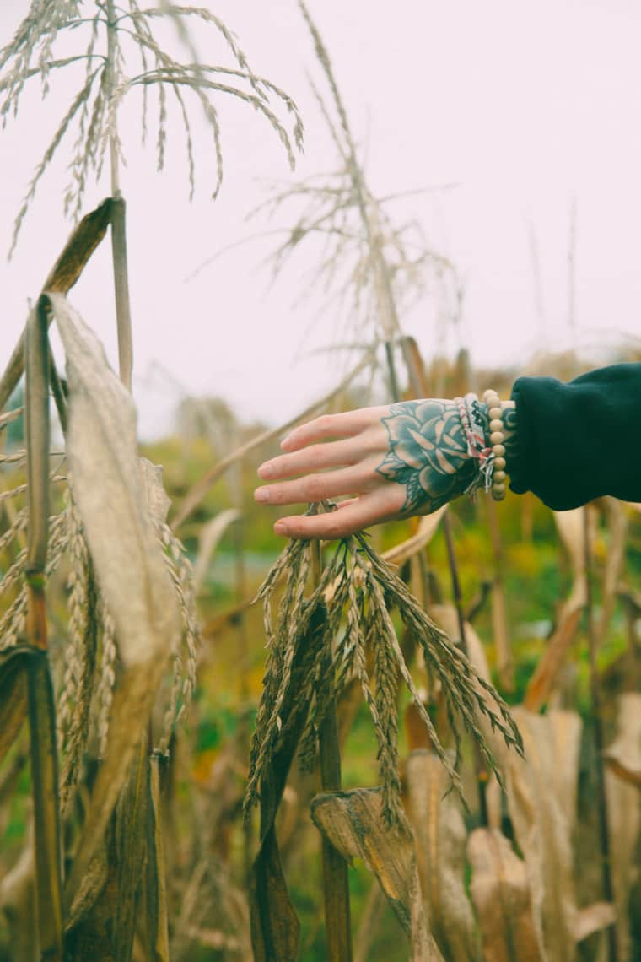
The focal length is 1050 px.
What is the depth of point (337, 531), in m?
0.593
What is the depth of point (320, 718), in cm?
58.8
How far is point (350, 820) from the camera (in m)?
0.603
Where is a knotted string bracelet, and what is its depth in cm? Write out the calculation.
Location: (481, 445)
Opposite edges: (475, 394), (495, 500)
Size in the image = sqrt((495 - 475)^2 + (500 - 394)^2) = 108 px
Actual size ≈ 7.2 cm
Depth = focal length * actual size / size in the image = 1050 * 7.2 / 108 = 70.0 cm
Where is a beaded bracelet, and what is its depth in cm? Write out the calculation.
Location: (496, 445)
Opposite edges: (493, 391), (500, 500)
Size in the image = sqrt((500 - 493)^2 + (500 - 391)^2) = 109 px
Actual size ≈ 7.4 cm
Depth = focal length * actual size / size in the image = 1050 * 7.4 / 109 = 71.3 cm
